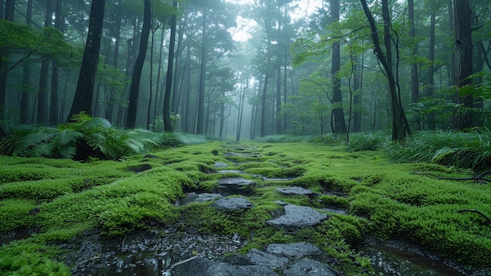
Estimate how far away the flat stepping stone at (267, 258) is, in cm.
123.2
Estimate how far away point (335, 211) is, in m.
2.134
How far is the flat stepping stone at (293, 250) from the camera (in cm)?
136.1
